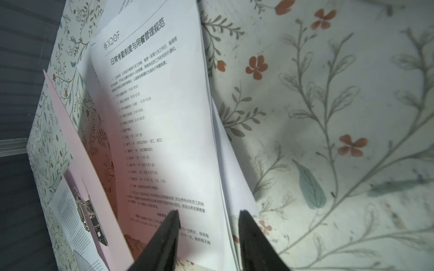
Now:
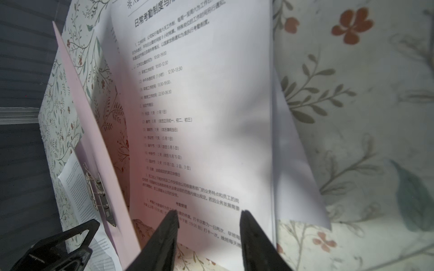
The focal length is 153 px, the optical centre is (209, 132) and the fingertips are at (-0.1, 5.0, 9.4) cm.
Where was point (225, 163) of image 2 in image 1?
[190, 173]
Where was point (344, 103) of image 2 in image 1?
[260, 121]
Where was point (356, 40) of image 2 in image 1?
[260, 77]
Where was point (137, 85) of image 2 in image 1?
[116, 113]
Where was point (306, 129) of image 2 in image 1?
[241, 141]
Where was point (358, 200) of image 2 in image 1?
[279, 191]
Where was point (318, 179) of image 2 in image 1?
[251, 178]
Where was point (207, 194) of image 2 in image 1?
[180, 202]
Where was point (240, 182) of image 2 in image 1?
[202, 188]
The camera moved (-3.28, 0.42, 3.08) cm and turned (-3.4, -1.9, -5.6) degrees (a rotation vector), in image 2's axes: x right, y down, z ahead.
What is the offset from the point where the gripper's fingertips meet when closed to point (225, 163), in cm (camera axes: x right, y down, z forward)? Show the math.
In image 1: (190, 173)
Lens distortion: small
Corrected for the turn = (190, 173) rotated by (3.4, 1.9, 5.6) degrees = (192, 162)
Disparity in x = 192 - 225 = -33 px
Pixels from centre = 192 - 209 = -17 px
Depth = (focal length * move right - pixels from centre * move ahead) / disparity = (153 * (-3.28) - (-17) * 3.08) / (-33) = (-501.84 - (-52.36)) / (-33) = -449.48 / (-33) = 13.6 cm
Right of the camera ~ 1.4 cm
Down from the camera ~ 2.6 cm
From the fingertips = (right, down, depth) - fingertips = (1.4, 2.6, 13.6) - (-0.1, 5.0, 9.4) = (1.5, -2.4, 4.2) cm
Is that point where the fingertips would close? no
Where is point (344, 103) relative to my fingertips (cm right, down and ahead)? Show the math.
In image 1: (260, 121)
Lens distortion: small
Corrected for the turn = (260, 121) rotated by (3.4, 1.9, 5.6) degrees = (267, 117)
Disparity in x = 267 - 344 = -77 px
Pixels from centre = 267 - 209 = 58 px
Depth = (focal length * move right - pixels from centre * move ahead) / disparity = (153 * (-3.28) - 58 * 3.08) / (-77) = (-501.84 - 178.64) / (-77) = -680.48 / (-77) = 8.8 cm
Right of the camera = (x - centre x) * depth / focal length = (344 - 209) * 8.8 / 153 = 7.8 cm
Down from the camera = (y - centre y) * depth / focal length = (103 - 132) * 8.8 / 153 = -1.7 cm
From the fingertips = (right, down, depth) - fingertips = (7.8, -1.7, 8.8) - (-0.1, 5.0, 9.4) = (7.9, -6.7, -0.6) cm
Is that point where the fingertips would close? no
